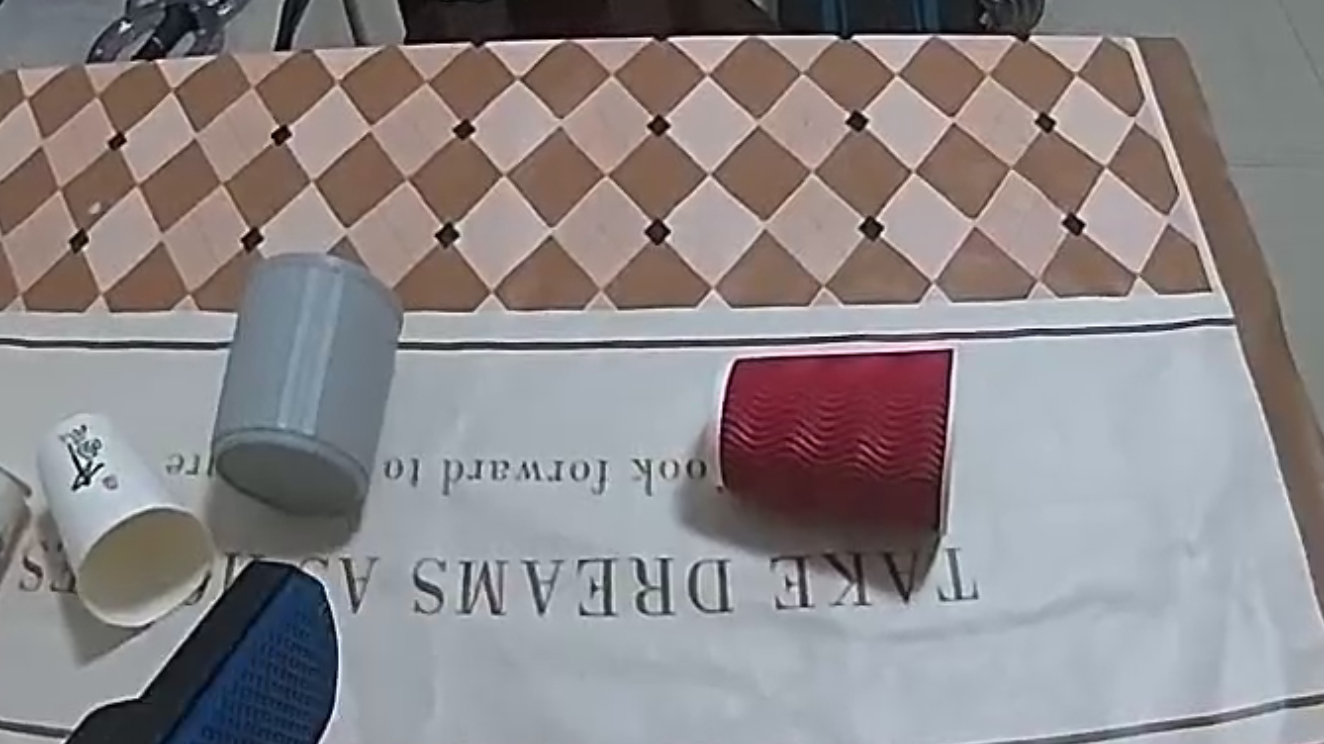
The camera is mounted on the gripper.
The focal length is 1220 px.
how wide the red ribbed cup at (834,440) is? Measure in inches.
3.7

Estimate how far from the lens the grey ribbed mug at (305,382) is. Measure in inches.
18.3

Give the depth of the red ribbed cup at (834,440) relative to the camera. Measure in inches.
18.7

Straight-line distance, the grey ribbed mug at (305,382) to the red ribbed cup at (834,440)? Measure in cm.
21.7

